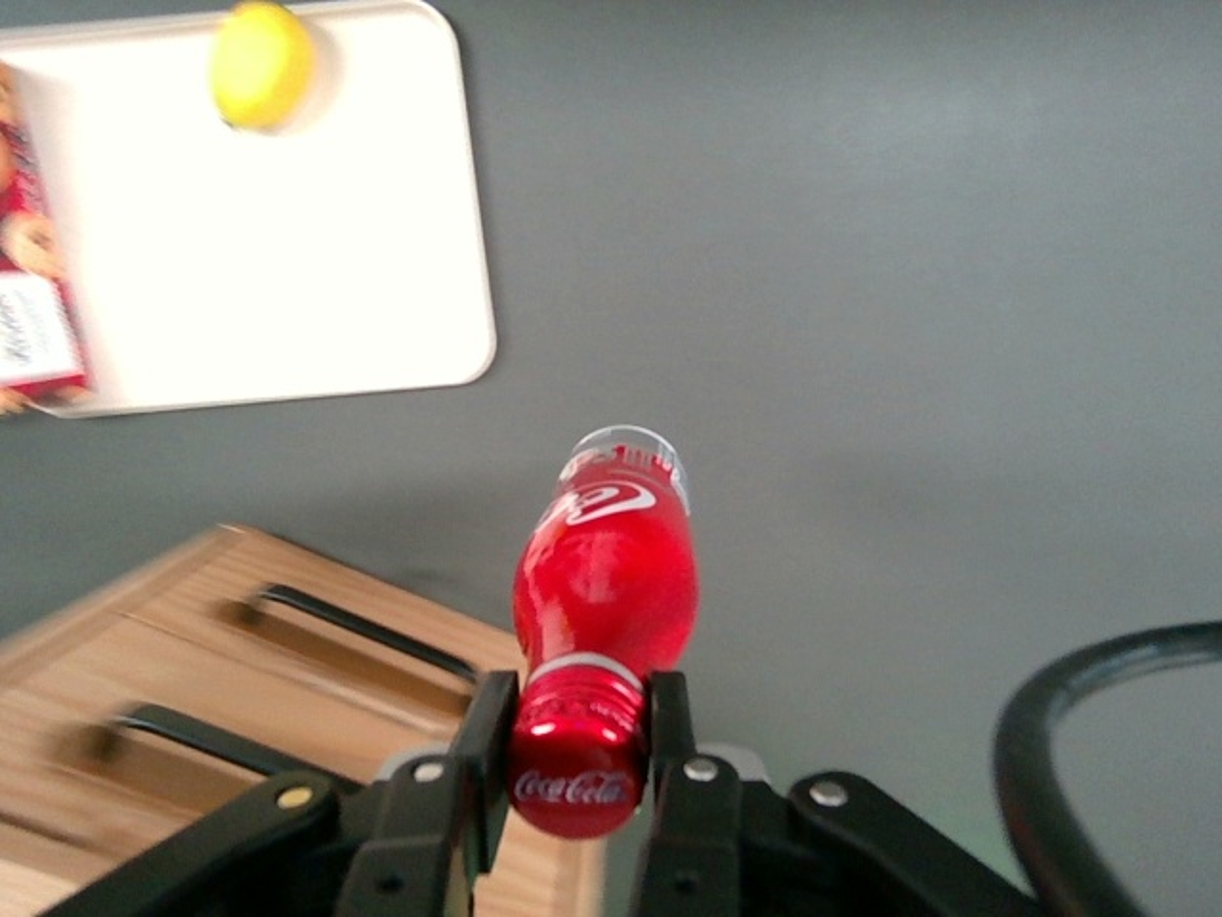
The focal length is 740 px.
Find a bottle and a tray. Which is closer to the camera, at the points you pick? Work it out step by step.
Bottle: at (604, 583), depth ≈ 17.4 cm
Tray: at (298, 262), depth ≈ 54.8 cm
Compare the depths: 17.4 < 54.8
Closer to the camera: bottle
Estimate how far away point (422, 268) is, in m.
0.55
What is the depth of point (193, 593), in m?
0.48
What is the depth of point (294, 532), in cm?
60.2
